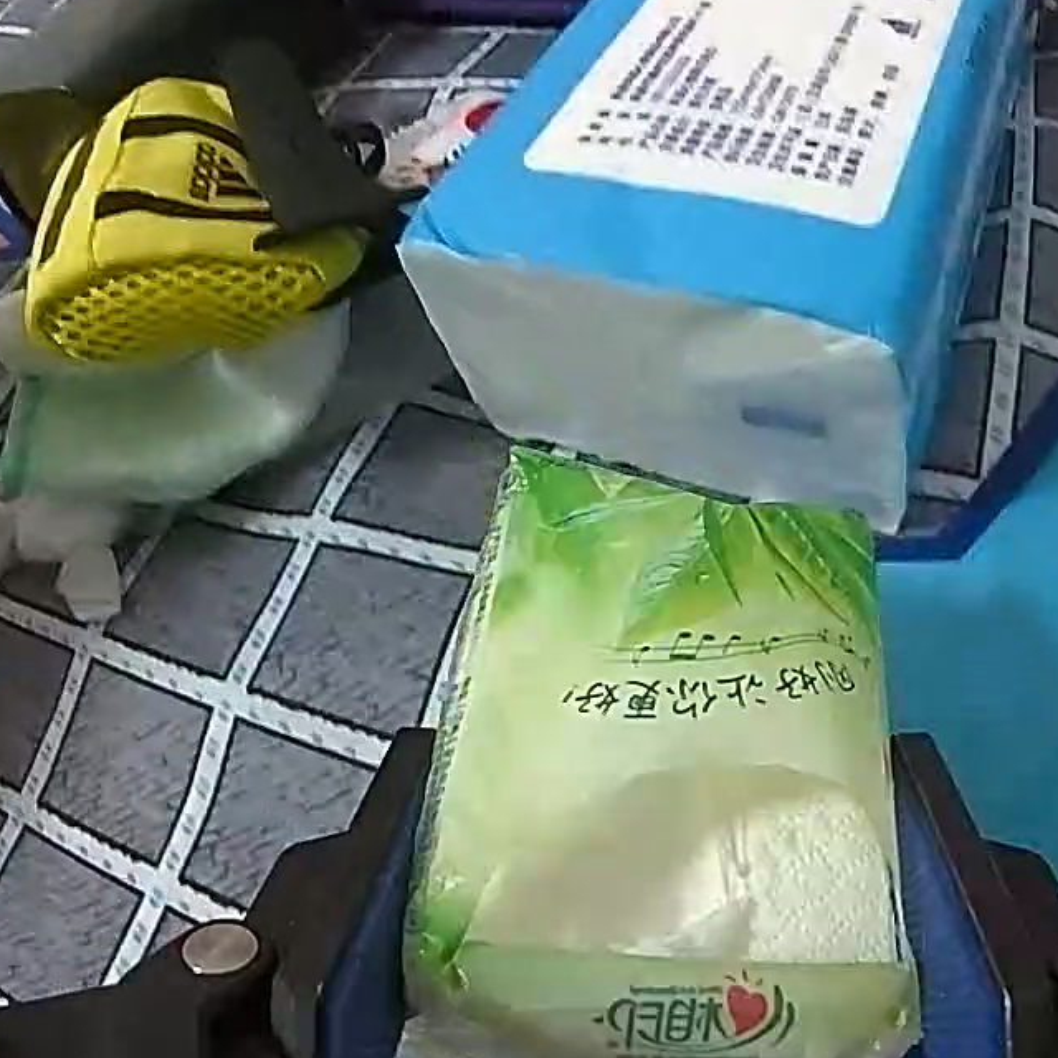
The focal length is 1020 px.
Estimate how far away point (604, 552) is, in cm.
12.0
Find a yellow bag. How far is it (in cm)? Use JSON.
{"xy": [161, 255], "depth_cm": 15.7}
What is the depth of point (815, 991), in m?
0.09
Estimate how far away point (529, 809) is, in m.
0.10
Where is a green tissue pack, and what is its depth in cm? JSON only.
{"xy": [657, 875], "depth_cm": 9.1}
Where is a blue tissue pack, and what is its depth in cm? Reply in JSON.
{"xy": [703, 248], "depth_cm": 15.4}
